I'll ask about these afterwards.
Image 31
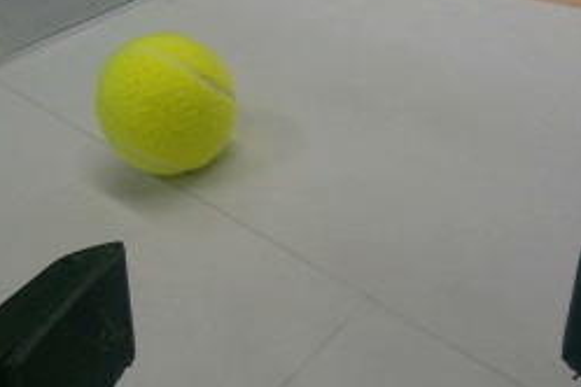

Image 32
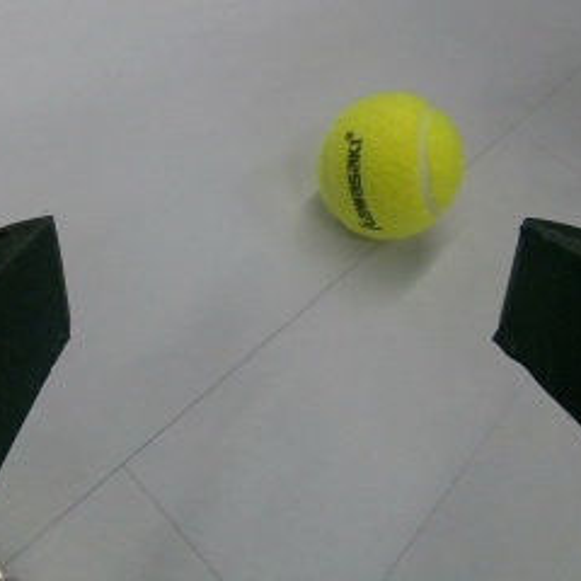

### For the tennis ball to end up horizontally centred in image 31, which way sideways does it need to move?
right

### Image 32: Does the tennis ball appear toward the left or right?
right

